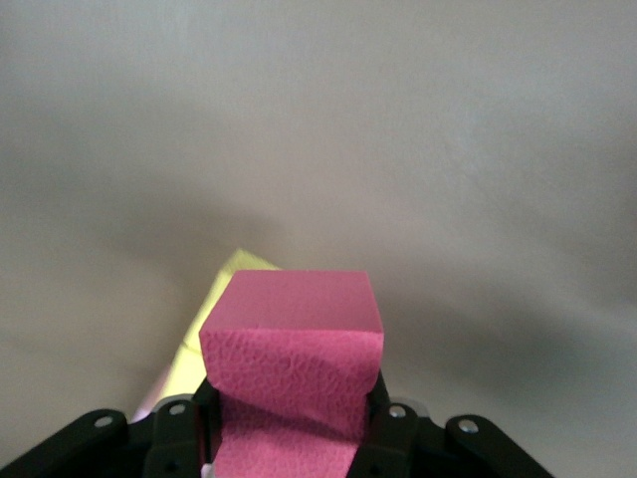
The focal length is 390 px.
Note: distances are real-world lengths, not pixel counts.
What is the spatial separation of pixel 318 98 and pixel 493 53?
0.13m

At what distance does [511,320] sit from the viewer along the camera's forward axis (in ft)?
1.06

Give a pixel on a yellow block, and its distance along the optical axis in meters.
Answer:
(192, 357), 0.269 meters

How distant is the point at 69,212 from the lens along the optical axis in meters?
0.31

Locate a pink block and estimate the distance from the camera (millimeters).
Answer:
(291, 334), 121 millimeters

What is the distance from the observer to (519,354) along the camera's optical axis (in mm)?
330

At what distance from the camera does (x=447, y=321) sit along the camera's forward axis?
0.32 meters

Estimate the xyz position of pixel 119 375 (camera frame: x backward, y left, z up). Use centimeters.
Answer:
(-34.4, 18.1, -11.9)

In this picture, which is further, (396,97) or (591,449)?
(591,449)

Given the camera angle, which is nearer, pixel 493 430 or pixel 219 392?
pixel 493 430

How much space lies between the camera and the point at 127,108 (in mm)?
286

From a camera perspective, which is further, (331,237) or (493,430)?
(331,237)

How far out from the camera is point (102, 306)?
1.072ft

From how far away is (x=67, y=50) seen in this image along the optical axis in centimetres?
27.6

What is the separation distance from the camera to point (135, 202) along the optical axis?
0.30 metres

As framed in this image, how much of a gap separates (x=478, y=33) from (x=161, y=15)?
0.730ft

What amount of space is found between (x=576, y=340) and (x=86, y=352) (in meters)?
0.43

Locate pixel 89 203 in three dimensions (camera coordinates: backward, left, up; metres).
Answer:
(-0.305, 0.185, 0.032)
